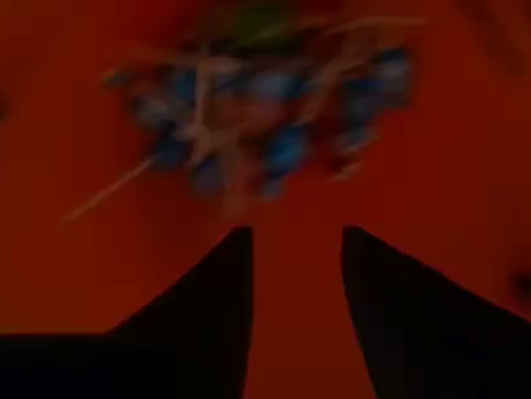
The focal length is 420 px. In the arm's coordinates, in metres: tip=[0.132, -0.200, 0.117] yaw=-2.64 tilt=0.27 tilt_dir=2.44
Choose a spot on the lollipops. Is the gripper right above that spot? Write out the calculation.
Lollipops: at (259, 101)
Where the gripper would land: (264, 95)
Error right in the picture ≈ -0.002 m
Error up in the picture ≈ -0.004 m
Picture right, in the arm's axes = (cos(yaw), sin(yaw)) = (cos(-2.64), sin(-2.64)) = (-0.877, -0.481)
Picture up, in the arm's axes = (-sin(yaw), cos(yaw)) = (0.481, -0.877)
Move = error right × picture right + error up × picture up = -0.002 × (-0.877, -0.481) + (-0.004) × (0.481, -0.877) = (0.000, 0.004) m
Goal = tip + move = (0.132, -0.200) + (0.000, 0.004) = (0.132, -0.196) m
Length of the move = √(0.000² + 0.004²) = 0.004 m
Lined up (within 0.02 m)? 0.004 < 0.02, so yes
